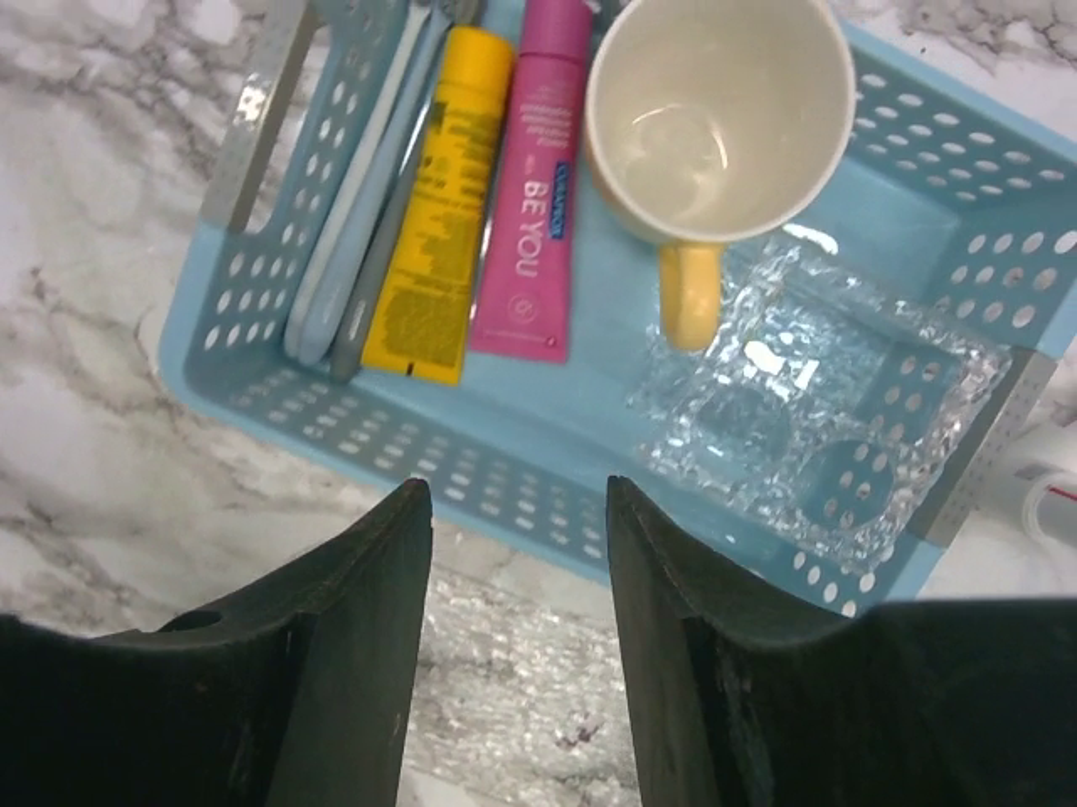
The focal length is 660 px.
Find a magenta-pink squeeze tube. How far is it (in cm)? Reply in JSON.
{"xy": [535, 202], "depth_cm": 27.8}
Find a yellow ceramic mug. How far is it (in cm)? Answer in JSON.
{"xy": [724, 118], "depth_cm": 27.0}
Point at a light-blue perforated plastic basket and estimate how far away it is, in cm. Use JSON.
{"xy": [253, 286], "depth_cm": 26.0}
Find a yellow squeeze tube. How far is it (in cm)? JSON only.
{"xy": [433, 221], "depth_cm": 28.0}
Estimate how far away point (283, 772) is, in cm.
6.7
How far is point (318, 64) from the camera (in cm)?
29.1
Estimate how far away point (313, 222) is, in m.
0.288
